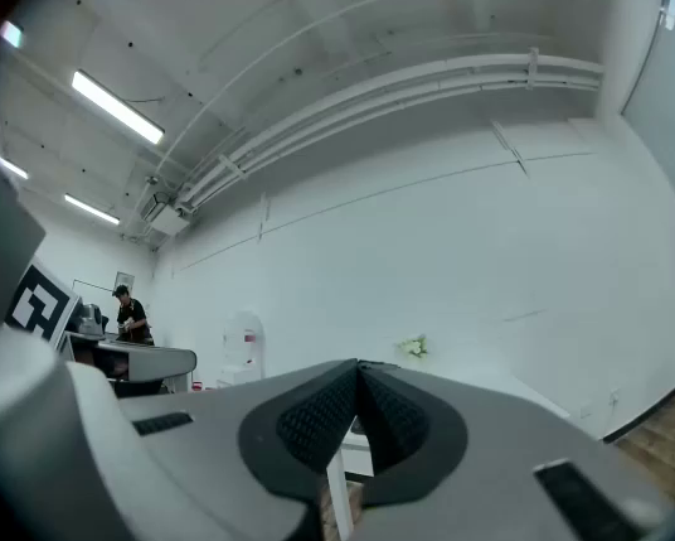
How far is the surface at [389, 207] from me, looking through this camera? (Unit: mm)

~1417 mm

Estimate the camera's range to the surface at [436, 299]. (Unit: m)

~1.087 m

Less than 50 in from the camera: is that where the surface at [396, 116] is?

no

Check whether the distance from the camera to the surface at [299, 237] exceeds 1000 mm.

yes

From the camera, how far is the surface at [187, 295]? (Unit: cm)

~269.9 cm

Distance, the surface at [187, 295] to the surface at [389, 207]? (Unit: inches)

~128.5 in

